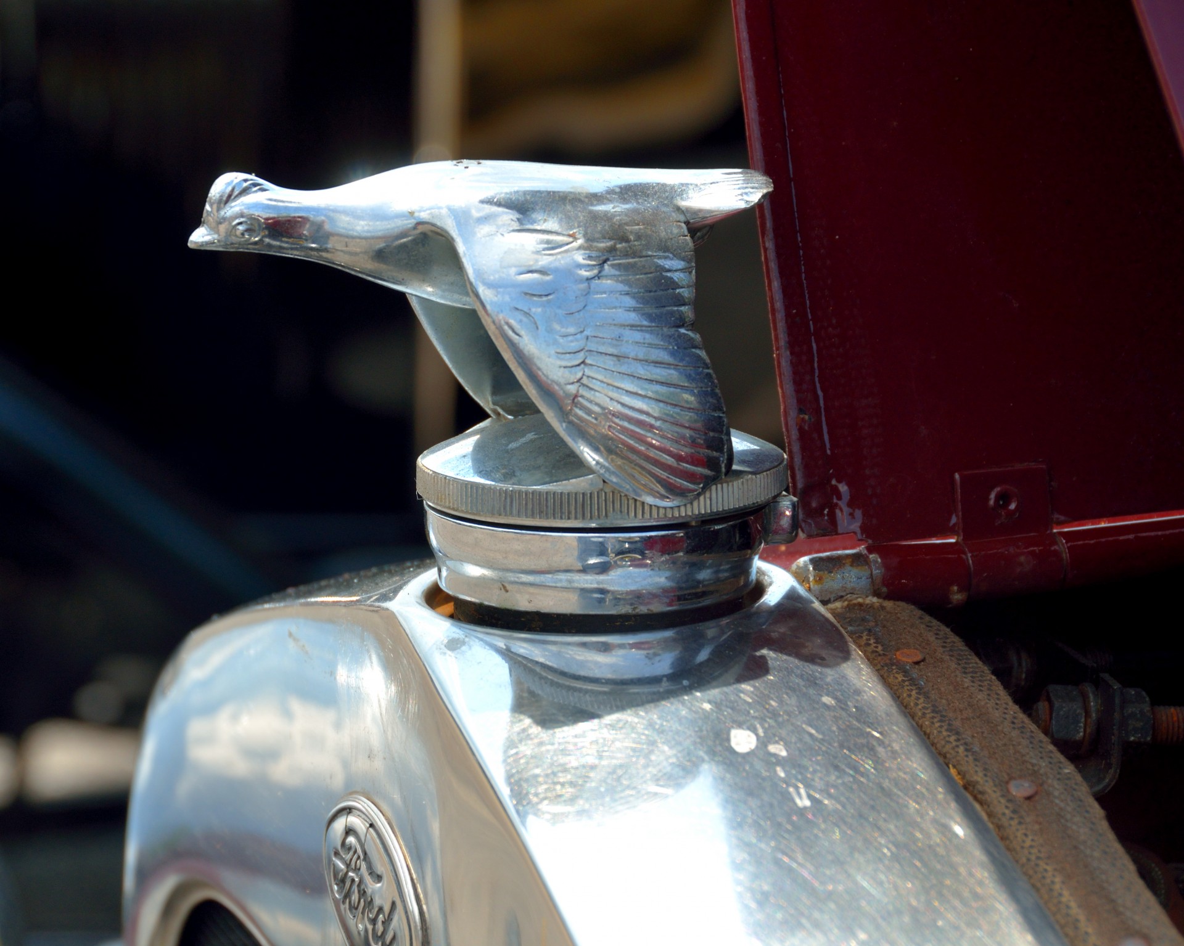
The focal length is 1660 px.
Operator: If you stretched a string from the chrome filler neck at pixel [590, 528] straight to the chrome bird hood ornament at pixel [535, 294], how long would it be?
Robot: Around 0.056 meters
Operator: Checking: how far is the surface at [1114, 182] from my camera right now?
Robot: Around 0.433 meters
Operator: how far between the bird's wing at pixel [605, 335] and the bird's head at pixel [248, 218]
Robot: Around 0.087 meters
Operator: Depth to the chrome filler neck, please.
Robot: Around 0.372 meters
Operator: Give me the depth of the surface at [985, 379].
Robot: Around 0.440 meters
